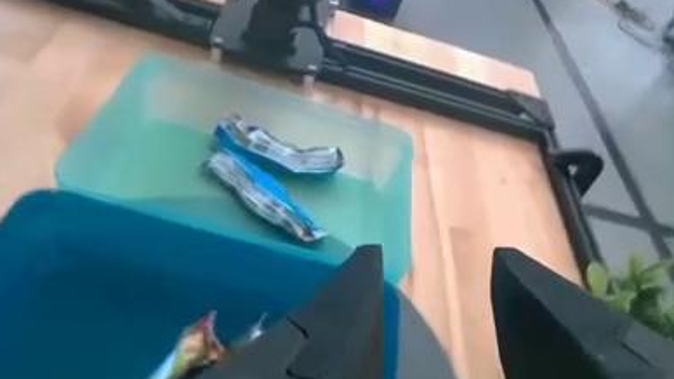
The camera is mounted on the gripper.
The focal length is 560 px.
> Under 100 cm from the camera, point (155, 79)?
Yes
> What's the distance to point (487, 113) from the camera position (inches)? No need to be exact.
28
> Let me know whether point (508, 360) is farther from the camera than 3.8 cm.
Yes
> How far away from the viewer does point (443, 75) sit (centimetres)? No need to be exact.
74
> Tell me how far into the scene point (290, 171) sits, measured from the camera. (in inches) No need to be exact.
21
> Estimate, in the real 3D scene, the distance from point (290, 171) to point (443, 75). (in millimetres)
303
